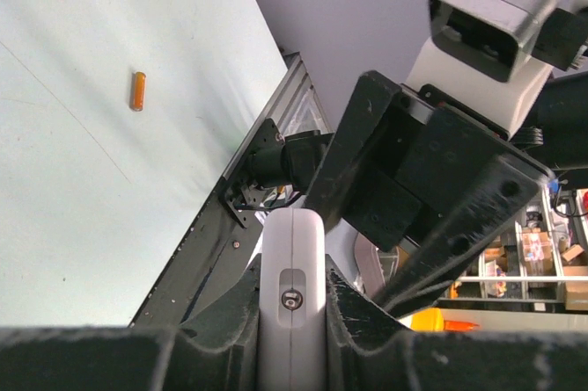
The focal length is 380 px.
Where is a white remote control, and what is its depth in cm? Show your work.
Pixel: (292, 365)
Edges: (260, 314), (324, 314)
Size in pixels = 324 − 260 = 64 px
Real size ≈ 1.5 cm
Distance = focal length × real size ÷ size in pixels = 380 × 1.5 ÷ 64 = 8.9 cm
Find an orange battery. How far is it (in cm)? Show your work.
Pixel: (139, 78)
Edges: (136, 111), (140, 72)
Size in pixels = √((140 − 136)² + (111 − 72)²) = 39 px
Real size ≈ 4.5 cm
Distance = focal length × real size ÷ size in pixels = 380 × 4.5 ÷ 39 = 43.8 cm
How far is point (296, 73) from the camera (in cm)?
76.2
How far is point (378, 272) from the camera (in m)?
0.928
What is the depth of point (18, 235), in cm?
30.9
